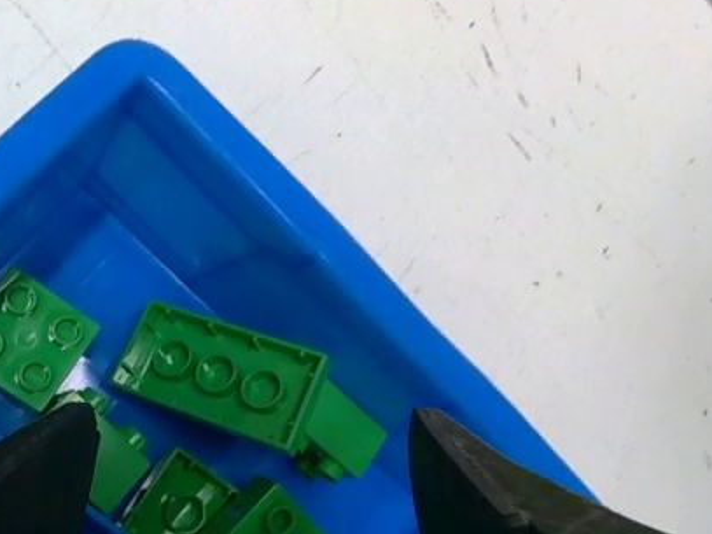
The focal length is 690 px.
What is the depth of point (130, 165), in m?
0.196
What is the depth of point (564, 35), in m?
0.347
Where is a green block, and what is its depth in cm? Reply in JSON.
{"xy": [25, 338], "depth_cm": 19.7}
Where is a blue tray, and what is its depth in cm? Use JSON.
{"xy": [130, 193], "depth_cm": 21.1}
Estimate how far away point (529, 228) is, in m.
0.321
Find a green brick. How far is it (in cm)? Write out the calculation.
Position in the image: (249, 382)
Endpoints: (205, 420), (237, 326)
Size in pixels = sqrt((237 - 205)^2 + (420 - 326)^2) = 99 px
Physical size ≈ 3.1 cm
Distance from the camera = focal length * physical size / size in pixels = 690 * 3.1 / 99 = 21.6 cm
